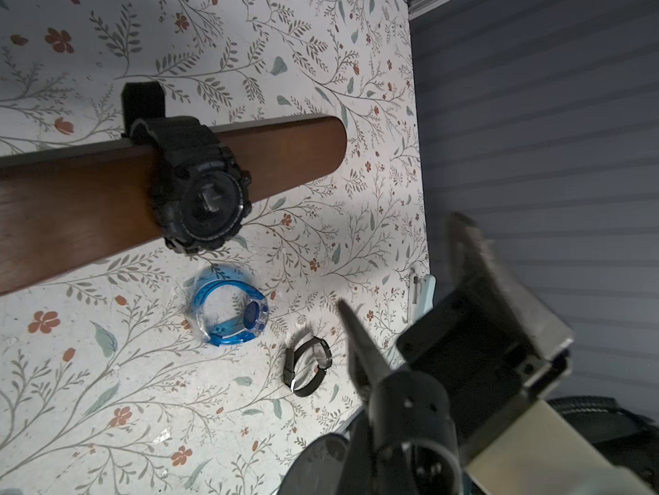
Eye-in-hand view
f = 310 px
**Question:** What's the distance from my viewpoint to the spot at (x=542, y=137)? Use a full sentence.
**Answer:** Looking through the camera, the spot at (x=542, y=137) is about 58.9 centimetres away.

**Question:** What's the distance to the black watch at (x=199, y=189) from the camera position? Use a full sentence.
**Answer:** The range from the camera to the black watch at (x=199, y=189) is 17.1 centimetres.

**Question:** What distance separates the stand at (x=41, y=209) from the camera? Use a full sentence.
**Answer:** From the lens, the stand at (x=41, y=209) is about 13.8 centimetres away.

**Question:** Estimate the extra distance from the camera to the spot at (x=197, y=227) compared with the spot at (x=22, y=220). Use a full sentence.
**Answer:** Relative to the spot at (x=22, y=220), the spot at (x=197, y=227) is further back by 4.4 centimetres.

